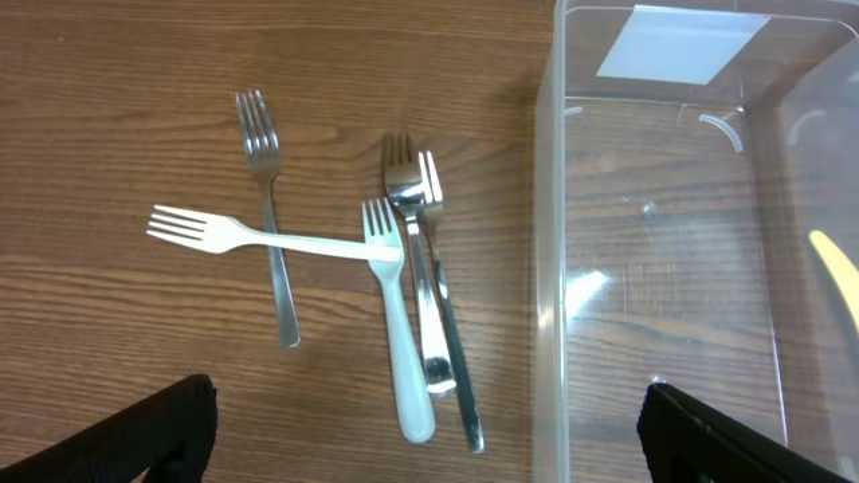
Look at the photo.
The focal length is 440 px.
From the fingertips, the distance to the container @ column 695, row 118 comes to 0.337 meters.
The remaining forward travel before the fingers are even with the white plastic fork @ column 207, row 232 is 0.206 meters.
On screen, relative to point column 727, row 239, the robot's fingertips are lower.
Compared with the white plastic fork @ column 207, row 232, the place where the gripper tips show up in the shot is lower.
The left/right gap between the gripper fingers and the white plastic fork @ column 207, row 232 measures 0.157 meters left.
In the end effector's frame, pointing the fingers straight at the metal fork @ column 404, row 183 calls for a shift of 0.018 meters left and 0.025 meters down.
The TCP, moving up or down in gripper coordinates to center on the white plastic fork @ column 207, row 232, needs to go 0.056 meters down.
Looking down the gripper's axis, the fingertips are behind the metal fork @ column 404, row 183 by 0.224 meters.
